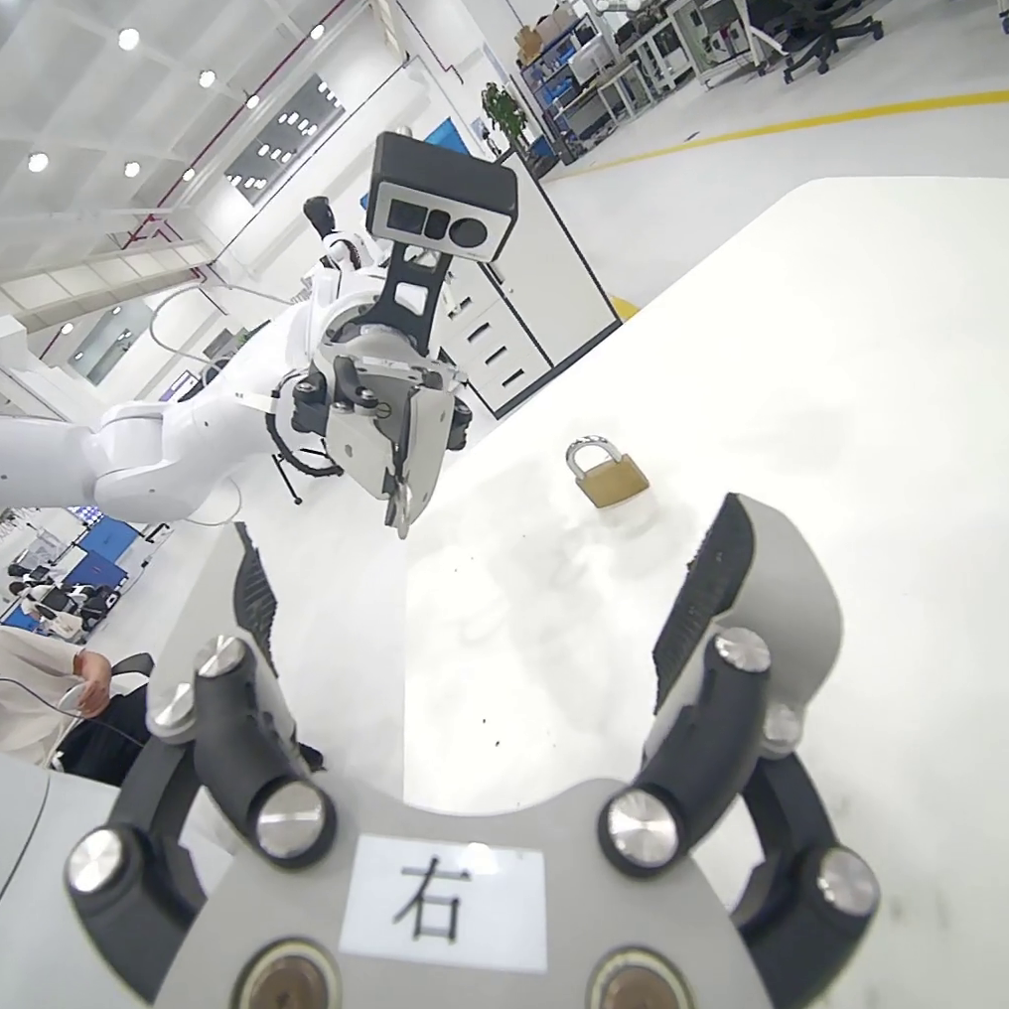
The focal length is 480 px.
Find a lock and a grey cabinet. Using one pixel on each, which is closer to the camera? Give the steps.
Lock: at (608, 479), depth ≈ 35.9 cm
Grey cabinet: at (504, 338), depth ≈ 199.5 cm
Compare the depths: 35.9 < 199.5
Answer: lock
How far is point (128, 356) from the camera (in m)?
5.307
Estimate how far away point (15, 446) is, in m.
0.399
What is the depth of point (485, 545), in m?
0.460
